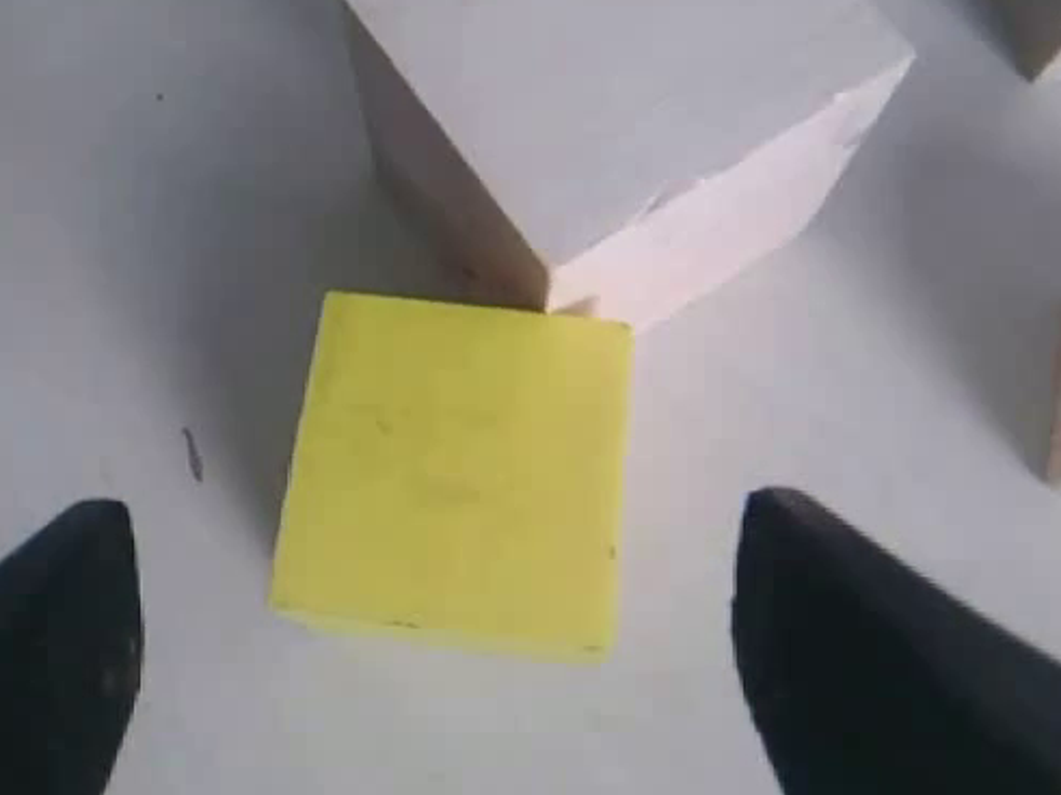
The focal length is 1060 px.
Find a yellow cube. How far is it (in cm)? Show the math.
Pixel: (454, 500)
Edge pixels: (439, 640), (478, 308)
Size in pixels = sqrt((478 - 439)^2 + (640 - 308)^2) = 334 px
Real size ≈ 6.0 cm
Distance from the camera = focal length * real size / size in pixels = 1060 * 6.0 / 334 = 19.0 cm
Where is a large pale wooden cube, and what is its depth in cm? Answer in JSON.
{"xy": [623, 81], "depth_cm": 19.6}
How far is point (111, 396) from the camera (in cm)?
26.8
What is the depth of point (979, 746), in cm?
7.2
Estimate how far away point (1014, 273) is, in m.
0.263
